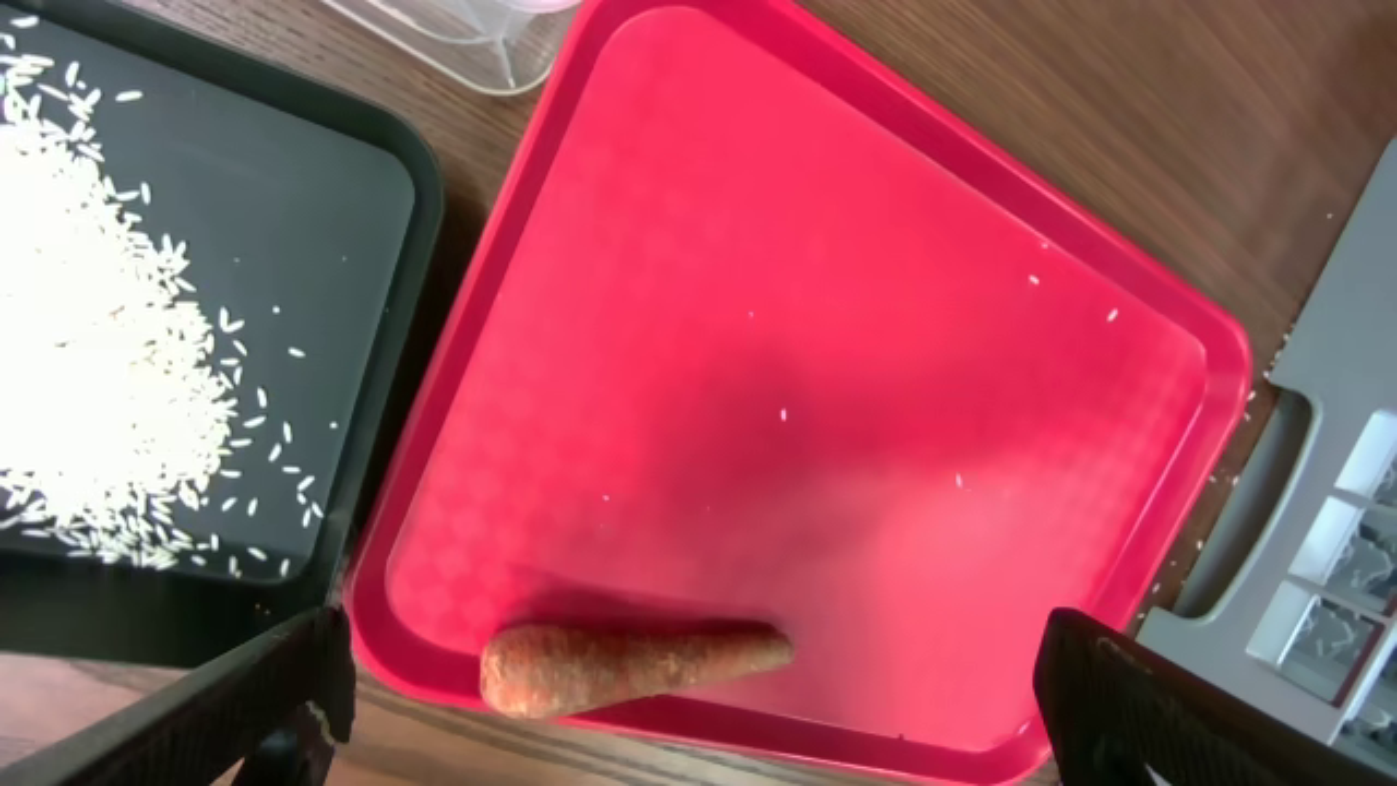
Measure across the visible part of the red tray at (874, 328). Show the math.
True span: about 29.4 cm
Opposite edges: (683, 737), (952, 115)
Span in the image = sqrt((952 - 683)^2 + (737 - 115)^2) = 678 px
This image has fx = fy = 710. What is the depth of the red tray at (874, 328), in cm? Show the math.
Depth = focal length * true span / span in the image = 710 * 29.4 / 678 = 30.8 cm
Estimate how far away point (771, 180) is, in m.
0.281
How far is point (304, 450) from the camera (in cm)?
25.1
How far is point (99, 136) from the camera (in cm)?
20.9
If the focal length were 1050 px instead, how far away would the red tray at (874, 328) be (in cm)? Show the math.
Depth = focal length * true span / span in the image = 1050 * 29.4 / 678 = 45.5 cm
